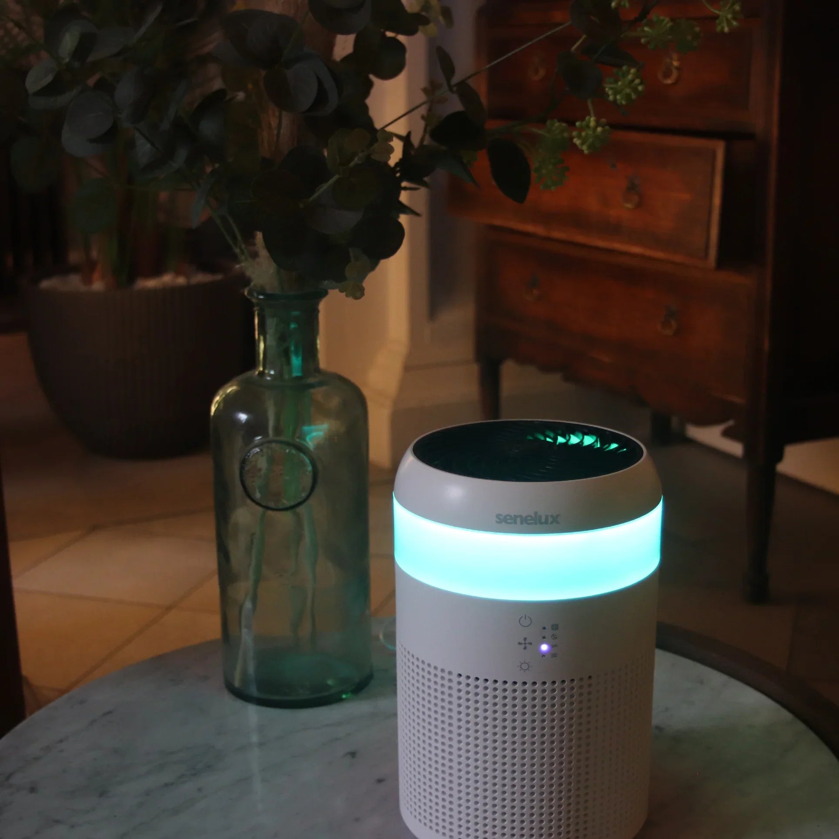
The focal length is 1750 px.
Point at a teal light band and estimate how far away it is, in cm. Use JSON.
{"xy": [527, 559], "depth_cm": 108.2}
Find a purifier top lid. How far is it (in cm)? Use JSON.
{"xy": [528, 477], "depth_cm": 110.6}
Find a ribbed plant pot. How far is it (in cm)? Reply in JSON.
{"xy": [139, 361], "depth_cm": 324.5}
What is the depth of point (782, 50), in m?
2.13
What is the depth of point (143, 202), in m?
3.21
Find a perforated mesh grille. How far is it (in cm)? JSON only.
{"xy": [527, 451], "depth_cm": 115.3}
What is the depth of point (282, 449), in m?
1.29
